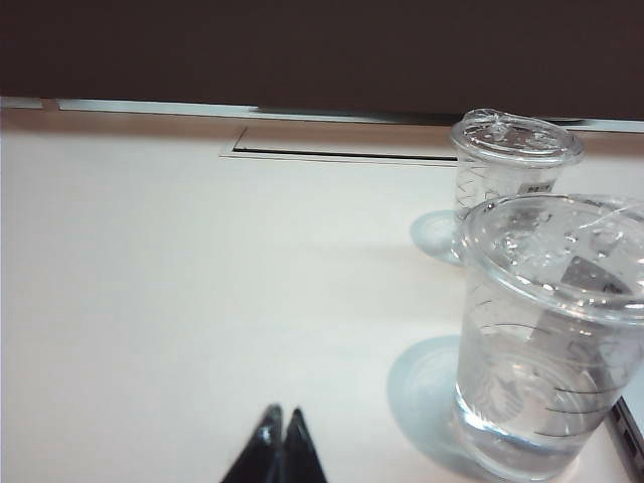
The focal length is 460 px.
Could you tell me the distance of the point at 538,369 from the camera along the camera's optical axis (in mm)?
187

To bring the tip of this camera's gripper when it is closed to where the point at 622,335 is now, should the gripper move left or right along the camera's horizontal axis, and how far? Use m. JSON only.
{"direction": "right", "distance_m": 0.112}

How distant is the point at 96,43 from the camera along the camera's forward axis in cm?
64.9

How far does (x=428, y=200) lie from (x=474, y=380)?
0.997ft

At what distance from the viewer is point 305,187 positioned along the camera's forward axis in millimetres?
522

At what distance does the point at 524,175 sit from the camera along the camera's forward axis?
32.8 cm

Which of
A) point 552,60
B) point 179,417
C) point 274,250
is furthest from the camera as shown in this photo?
point 552,60

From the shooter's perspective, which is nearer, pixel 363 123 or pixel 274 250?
pixel 274 250

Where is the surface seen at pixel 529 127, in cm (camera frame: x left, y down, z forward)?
(-15.4, -8.9, 35.5)

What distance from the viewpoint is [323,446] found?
25.1 cm

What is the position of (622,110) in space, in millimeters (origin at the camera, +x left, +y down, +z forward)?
(-424, -193, 667)

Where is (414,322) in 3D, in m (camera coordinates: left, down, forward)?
(-0.061, 0.059, 0.336)

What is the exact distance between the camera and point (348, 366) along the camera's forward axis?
298 mm

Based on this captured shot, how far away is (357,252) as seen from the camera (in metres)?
0.412

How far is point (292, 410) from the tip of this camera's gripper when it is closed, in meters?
0.185

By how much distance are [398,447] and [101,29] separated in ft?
2.181

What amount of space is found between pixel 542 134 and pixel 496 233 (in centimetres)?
19.5

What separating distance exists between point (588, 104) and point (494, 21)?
191 millimetres

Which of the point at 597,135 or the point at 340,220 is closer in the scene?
the point at 340,220

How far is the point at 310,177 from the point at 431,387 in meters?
0.320

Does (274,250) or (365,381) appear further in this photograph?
(274,250)

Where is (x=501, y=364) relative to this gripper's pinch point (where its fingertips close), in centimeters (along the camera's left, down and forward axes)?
(-8.3, 1.5, 10.4)

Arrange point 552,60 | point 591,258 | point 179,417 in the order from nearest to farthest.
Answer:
point 591,258 < point 179,417 < point 552,60

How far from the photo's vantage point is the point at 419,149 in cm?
62.8

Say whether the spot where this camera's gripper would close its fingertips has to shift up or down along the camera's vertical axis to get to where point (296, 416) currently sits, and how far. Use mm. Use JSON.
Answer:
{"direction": "down", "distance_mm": 63}

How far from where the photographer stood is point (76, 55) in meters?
0.661
